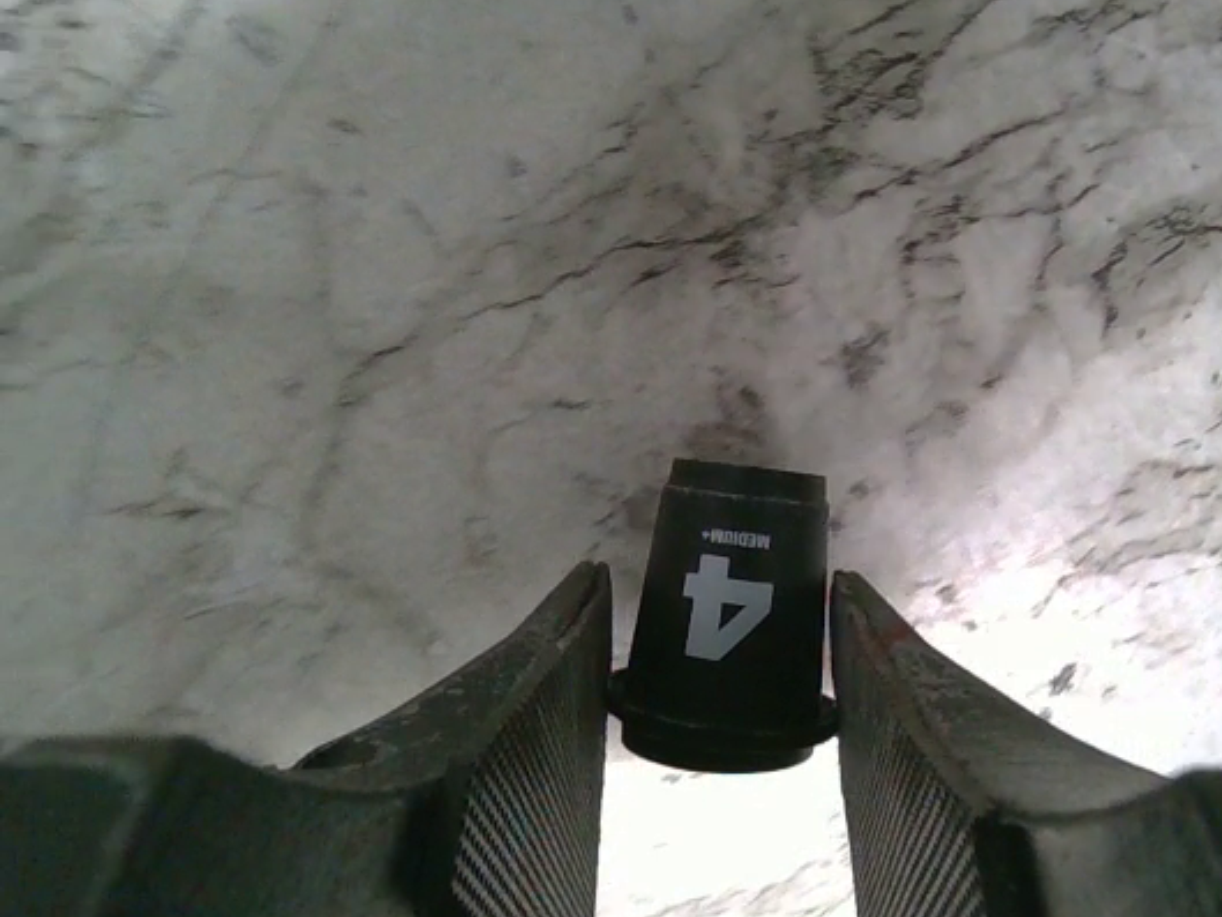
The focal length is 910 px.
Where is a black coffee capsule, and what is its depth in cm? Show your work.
Pixel: (717, 694)
Edges: (723, 465), (723, 770)
Size in the image = 770 - 465 = 305 px
Physical size ≈ 4.3 cm
Depth = focal length * physical size / size in the image = 910 * 4.3 / 305 = 12.8 cm
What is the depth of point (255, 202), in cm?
15.1
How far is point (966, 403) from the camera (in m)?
0.157
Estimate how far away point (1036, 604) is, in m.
0.164
